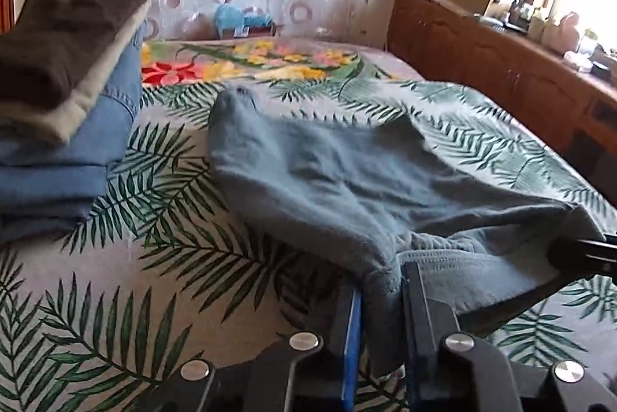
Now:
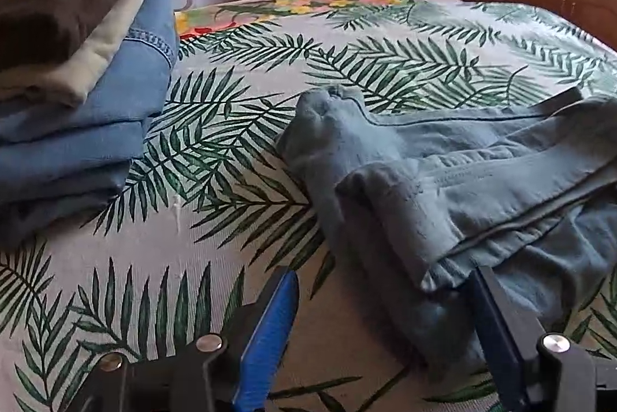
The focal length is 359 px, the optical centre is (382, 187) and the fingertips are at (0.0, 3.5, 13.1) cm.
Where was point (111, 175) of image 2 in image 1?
[79, 207]
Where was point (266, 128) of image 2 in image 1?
[203, 186]
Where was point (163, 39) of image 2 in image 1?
[129, 97]
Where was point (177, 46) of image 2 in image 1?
[140, 100]
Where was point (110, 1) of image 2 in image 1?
[92, 59]
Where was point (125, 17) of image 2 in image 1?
[102, 74]
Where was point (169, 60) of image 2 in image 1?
[132, 115]
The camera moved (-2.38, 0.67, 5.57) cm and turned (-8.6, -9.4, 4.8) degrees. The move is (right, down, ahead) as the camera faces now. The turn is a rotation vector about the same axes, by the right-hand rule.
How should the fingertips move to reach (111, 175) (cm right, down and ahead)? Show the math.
In image 1: (79, 207)
Lens distortion: too large to triangulate
Depth by eye ≈ 16.2 cm
Right of the camera ≈ -15.5 cm
Down from the camera ≈ -0.7 cm
Offset = (right, down, depth) - fingertips = (-15.5, -0.7, 16.2) - (0.0, 3.5, 13.1) = (-15.5, -4.2, 3.1) cm
Between the fingers? no
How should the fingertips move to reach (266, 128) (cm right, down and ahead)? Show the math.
In image 1: (203, 186)
Lens distortion: too large to triangulate
Depth by eye ≈ 22.6 cm
Right of the camera ≈ -7.7 cm
Down from the camera ≈ -3.9 cm
Offset = (right, down, depth) - fingertips = (-7.7, -3.9, 22.6) - (0.0, 3.5, 13.1) = (-7.7, -7.4, 9.5) cm
Between the fingers? no
